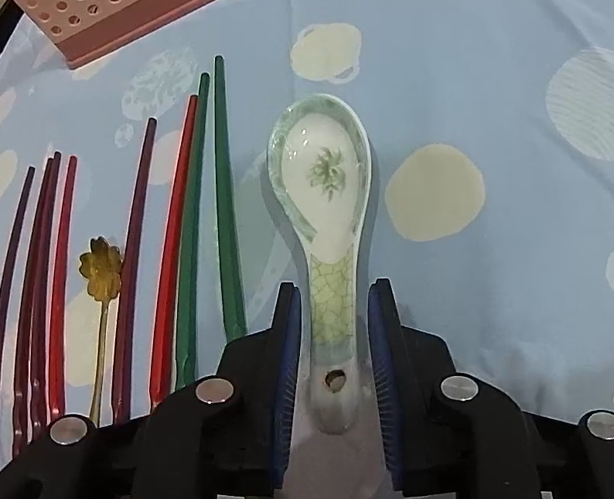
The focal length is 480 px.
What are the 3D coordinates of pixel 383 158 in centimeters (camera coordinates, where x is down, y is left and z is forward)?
(-3.1, -2.7, 16.4)

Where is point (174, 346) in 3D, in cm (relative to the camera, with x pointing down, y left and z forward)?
(3.7, 4.9, 17.2)

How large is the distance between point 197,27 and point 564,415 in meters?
0.259

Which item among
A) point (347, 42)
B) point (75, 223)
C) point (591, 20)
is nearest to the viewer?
point (591, 20)

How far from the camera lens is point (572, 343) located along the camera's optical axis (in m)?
0.116

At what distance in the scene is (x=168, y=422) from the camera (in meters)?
0.075

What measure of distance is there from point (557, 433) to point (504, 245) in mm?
72

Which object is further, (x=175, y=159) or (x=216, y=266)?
(x=175, y=159)

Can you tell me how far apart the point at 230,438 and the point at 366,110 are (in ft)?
0.440

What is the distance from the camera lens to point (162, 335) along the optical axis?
0.171 metres

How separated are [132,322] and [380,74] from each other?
140 mm

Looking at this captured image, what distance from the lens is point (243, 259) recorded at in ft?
0.568

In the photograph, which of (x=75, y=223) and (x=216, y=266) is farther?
(x=75, y=223)

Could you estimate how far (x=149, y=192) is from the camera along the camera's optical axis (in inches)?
8.23

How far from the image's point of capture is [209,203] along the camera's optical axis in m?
0.191

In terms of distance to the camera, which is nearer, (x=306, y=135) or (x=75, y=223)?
(x=306, y=135)

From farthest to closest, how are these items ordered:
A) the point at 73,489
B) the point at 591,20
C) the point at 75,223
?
1. the point at 75,223
2. the point at 591,20
3. the point at 73,489

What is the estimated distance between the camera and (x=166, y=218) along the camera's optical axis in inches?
7.80

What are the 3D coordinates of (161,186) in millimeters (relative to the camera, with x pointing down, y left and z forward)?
(-27, 66, 207)

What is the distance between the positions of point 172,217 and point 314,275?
7.4cm

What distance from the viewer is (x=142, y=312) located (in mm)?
184

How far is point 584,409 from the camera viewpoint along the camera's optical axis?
0.108 m

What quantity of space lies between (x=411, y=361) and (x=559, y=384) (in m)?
0.054
